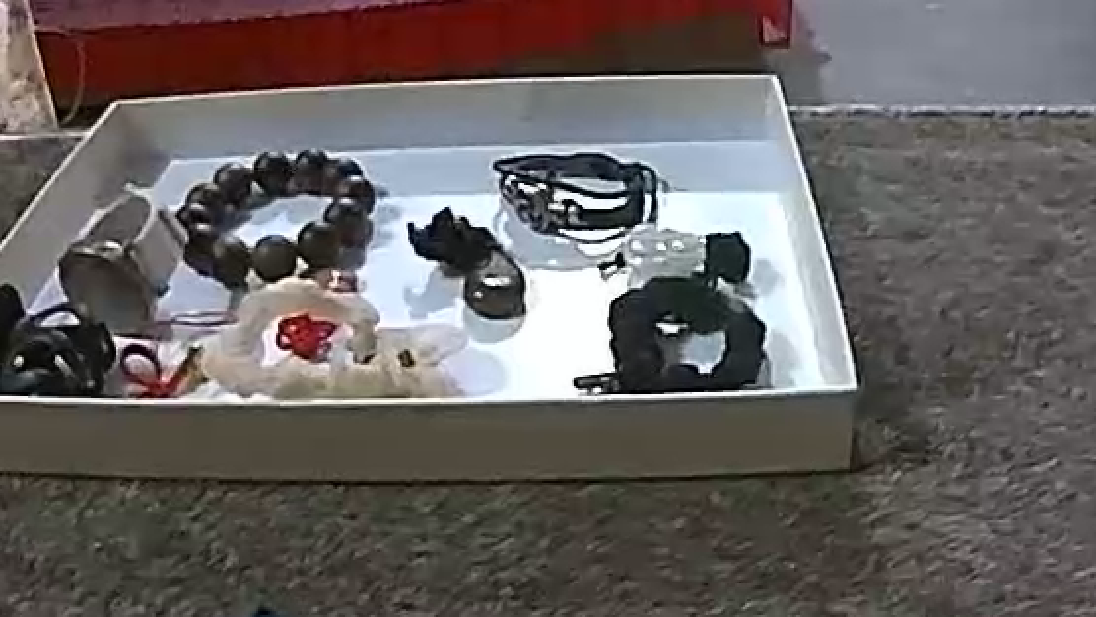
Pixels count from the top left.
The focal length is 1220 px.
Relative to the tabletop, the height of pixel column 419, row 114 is 1.8 cm.
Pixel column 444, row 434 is 2.0 cm above the tabletop.
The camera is 26.1 cm above the tabletop.
